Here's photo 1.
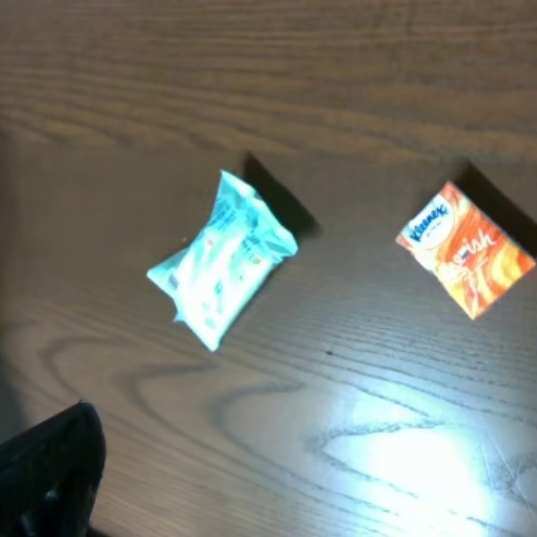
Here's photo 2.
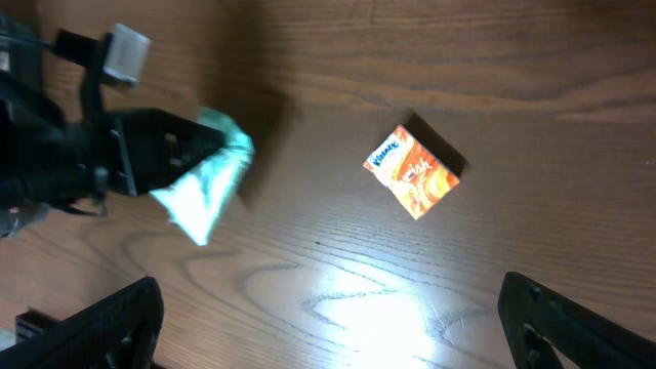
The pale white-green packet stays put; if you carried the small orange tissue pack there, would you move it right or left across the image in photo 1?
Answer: left
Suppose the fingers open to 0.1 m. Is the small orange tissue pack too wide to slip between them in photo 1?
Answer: no
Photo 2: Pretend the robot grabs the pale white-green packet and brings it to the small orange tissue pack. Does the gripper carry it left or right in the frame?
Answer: right
